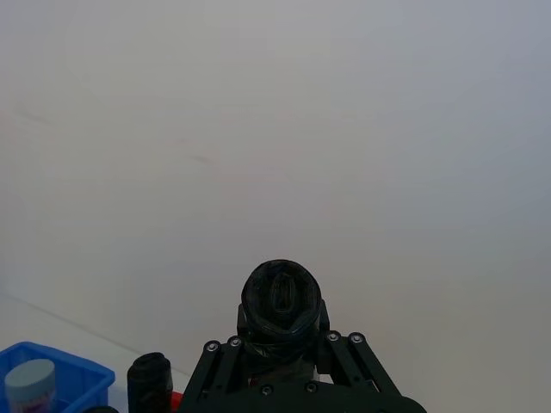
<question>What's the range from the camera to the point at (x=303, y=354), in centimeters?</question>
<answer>14.2 centimeters</answer>
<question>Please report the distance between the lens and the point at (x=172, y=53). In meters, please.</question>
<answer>0.447 meters</answer>
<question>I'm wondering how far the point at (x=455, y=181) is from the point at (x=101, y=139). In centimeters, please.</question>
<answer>50.0 centimeters</answer>
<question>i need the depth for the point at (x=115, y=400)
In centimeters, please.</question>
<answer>48.8 centimeters</answer>
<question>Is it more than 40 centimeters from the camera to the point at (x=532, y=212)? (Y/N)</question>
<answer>N</answer>
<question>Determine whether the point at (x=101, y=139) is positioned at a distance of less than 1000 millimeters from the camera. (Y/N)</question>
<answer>Y</answer>
